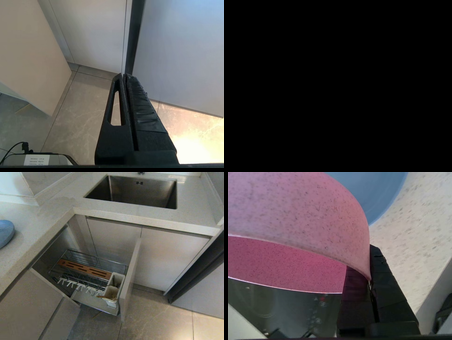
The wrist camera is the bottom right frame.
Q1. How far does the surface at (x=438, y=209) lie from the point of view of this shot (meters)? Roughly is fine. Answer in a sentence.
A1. In camera coordinates, the surface at (x=438, y=209) has a depth of 0.16 metres.

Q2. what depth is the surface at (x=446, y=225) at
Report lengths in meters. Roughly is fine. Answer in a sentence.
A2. The distance between the lens and the surface at (x=446, y=225) is 0.16 metres.

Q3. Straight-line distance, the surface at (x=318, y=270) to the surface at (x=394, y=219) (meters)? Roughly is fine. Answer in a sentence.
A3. The actual distance between the surface at (x=318, y=270) and the surface at (x=394, y=219) is close to 0.11 metres.

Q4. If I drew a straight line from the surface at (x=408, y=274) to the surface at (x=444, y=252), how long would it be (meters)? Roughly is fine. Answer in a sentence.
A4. Measured point to point, the surface at (x=408, y=274) and the surface at (x=444, y=252) are 0.05 metres apart.

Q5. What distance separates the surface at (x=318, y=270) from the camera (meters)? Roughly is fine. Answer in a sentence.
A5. The distance from the camera to the surface at (x=318, y=270) is 0.18 metres.

